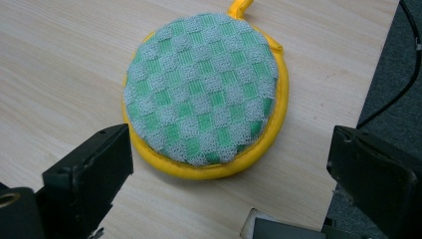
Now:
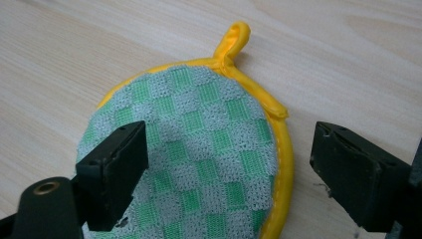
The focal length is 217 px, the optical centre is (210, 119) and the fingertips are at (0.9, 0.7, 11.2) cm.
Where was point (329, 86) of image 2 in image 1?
[314, 36]
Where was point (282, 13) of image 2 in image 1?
out of view
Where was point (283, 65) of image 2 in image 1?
[277, 22]
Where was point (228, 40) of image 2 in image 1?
[238, 1]
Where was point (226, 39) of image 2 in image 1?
[236, 0]
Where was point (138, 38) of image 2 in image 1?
[165, 4]
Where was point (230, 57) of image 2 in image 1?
[241, 10]
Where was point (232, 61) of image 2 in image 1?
[242, 14]
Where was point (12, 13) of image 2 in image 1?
out of view
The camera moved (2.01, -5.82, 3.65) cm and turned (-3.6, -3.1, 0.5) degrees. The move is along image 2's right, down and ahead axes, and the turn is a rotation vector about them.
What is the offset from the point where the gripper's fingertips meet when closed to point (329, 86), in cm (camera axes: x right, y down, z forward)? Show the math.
Same point in image 1: (314, 36)
Lens distortion: small
With the camera's turn undone = (314, 36) rotated by (3.6, 3.1, -0.5) degrees = (331, 16)
Disparity in y = 16 - 86 = -70 px
Pixels from centre = 16 - 119 = -103 px
Depth = (focal length * move down - pixels from centre * move ahead) / disparity = (217 * (-5.82) - (-103) * 3.65) / (-70) = (-1262.94 - (-375.95)) / (-70) = -886.99 / (-70) = 12.7 cm
Right of the camera = (x - centre x) * depth / focal length = (329 - 210) * 12.7 / 217 = 7.0 cm
Down from the camera = (y - centre y) * depth / focal length = (86 - 119) * 12.7 / 217 = -1.9 cm
Offset = (right, down, depth) - fingertips = (7.0, -1.9, 12.7) - (0.9, 0.7, 11.2) = (6.1, -2.6, 1.5) cm
If I closed now, would that point be between the fingertips? no
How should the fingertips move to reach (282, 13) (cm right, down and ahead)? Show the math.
Same point in image 1: out of view, so can't triangulate
Depth ~ 14.0 cm
Right of the camera = (x - centre x) * depth / focal length = (282 - 210) * 14.0 / 217 = 4.6 cm
Down from the camera = (y - centre y) * depth / focal length = (13 - 119) * 14.0 / 217 = -6.8 cm
Offset = (right, down, depth) - fingertips = (4.6, -6.8, 14.0) - (0.9, 0.7, 11.2) = (3.7, -7.5, 2.8) cm
If I closed now, would that point be between the fingertips? no
